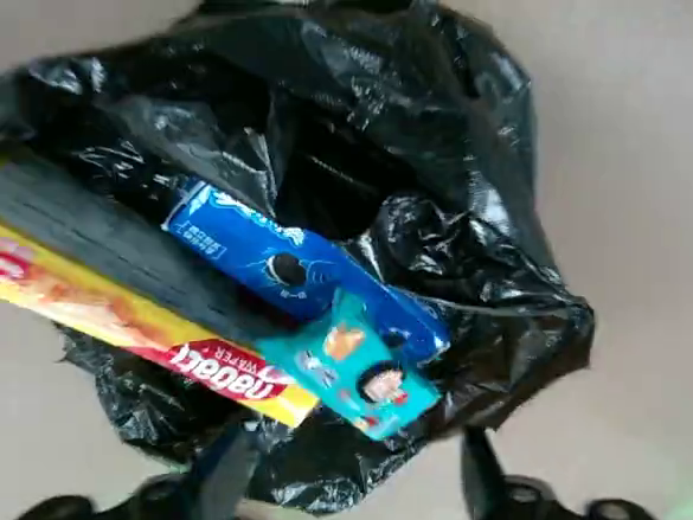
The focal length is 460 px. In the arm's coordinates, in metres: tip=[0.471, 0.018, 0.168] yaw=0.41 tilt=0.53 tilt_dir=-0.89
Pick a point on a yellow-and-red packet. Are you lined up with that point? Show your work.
Yellow-and-red packet: pixel (40, 281)
Where the gripper would land: (335, 261)
Gap right in the image ≈ -0.124 m
Gap up in the image ≈ 0.025 m (measured parallel to the ground, though from here the point appears below the landing spot)
Image right, in the arm's axes = (cos(yaw), sin(yaw)) = (cos(0.41), sin(0.41)) = (0.917, 0.399)
Image up, in the arm's axes = (-sin(yaw), cos(yaw)) = (-0.399, 0.917)
Move = gap right × image right + gap up × image up = -0.124 × (0.917, 0.399) + 0.025 × (-0.399, 0.917) = (-0.124, -0.027) m
New position = tip + move = (0.471, 0.018) + (-0.124, -0.027) = (0.347, -0.009) m
Length of the move = √((-0.124)² + (-0.027)²) = 0.127 m
Lined up (within 0.02 m)? 0.127 ≥ 0.02, so no
